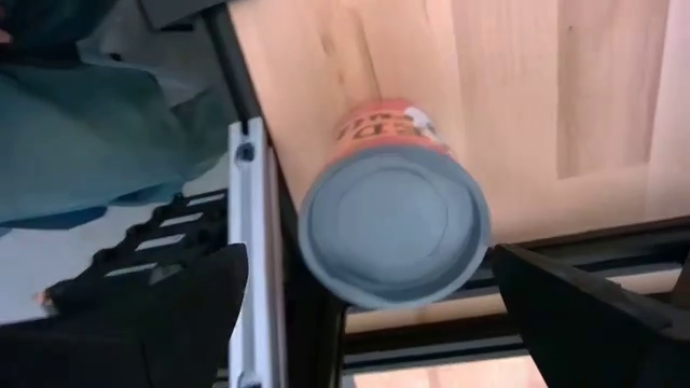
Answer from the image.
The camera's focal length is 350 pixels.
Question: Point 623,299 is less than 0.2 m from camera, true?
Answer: yes

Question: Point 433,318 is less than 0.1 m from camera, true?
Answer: no

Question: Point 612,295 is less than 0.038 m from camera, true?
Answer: no

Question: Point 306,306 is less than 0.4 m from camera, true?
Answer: yes

